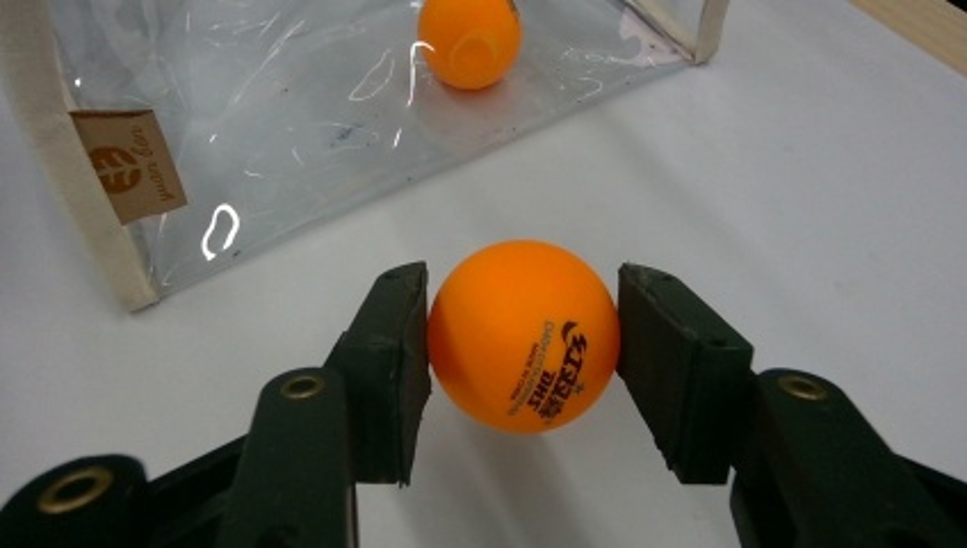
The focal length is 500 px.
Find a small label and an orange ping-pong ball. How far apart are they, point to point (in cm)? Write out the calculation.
Small label: pixel (124, 163), depth ≈ 13.0 cm
Orange ping-pong ball: pixel (525, 334), depth ≈ 7.4 cm
Difference in the image plane ≈ 10.8 cm
Depth difference = 13.0 - 7.4 = 5.6 cm
Straight-line distance = √(difference in the image plane² + depth difference²) = √(10.8² + 5.6²) = 12.2 cm
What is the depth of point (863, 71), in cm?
22.4
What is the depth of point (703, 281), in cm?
16.4
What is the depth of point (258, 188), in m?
0.176
